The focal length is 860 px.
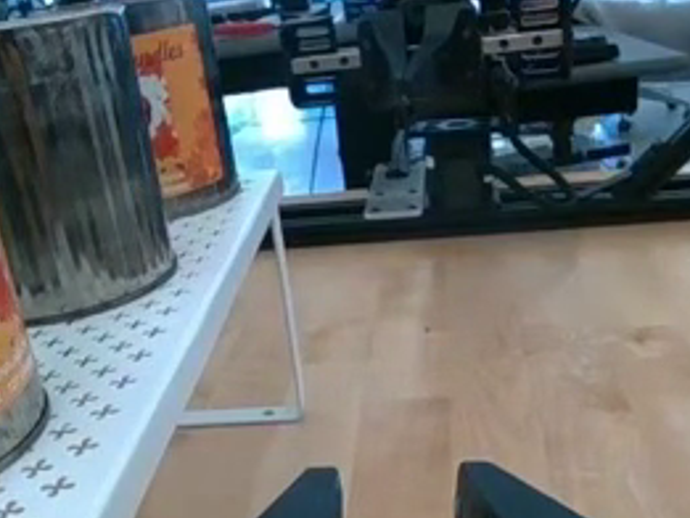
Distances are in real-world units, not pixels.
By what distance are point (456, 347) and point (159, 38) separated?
11.09 inches

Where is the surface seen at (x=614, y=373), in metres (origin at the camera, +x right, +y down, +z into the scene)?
(0.152, 0.066, 0.487)

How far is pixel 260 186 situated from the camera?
406 mm

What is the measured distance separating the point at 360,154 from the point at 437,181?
0.333m

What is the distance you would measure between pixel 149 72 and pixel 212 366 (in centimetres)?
24.6

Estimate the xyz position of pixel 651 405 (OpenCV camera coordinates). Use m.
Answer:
(0.161, 0.078, 0.450)

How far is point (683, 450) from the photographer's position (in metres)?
0.407

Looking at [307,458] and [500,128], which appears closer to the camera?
[307,458]

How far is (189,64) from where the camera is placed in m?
0.360

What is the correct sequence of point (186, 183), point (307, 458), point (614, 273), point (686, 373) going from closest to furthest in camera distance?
1. point (186, 183)
2. point (307, 458)
3. point (686, 373)
4. point (614, 273)

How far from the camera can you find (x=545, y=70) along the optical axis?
0.585 m

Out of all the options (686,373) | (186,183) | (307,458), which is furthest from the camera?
(686,373)

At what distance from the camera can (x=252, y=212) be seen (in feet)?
1.189

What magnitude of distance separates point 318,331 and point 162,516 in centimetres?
21.5

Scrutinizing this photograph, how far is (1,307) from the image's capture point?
0.607ft

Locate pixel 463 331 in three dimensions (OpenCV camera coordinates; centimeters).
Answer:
(7.7, 4.8, 56.3)

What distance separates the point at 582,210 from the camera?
73.9cm

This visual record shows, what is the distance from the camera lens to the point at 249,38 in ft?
3.549

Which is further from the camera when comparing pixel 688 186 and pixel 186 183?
pixel 688 186

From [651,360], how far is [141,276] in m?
0.329

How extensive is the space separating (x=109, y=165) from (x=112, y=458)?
11.4 centimetres

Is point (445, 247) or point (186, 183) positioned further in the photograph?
point (445, 247)

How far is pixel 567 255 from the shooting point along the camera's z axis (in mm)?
679
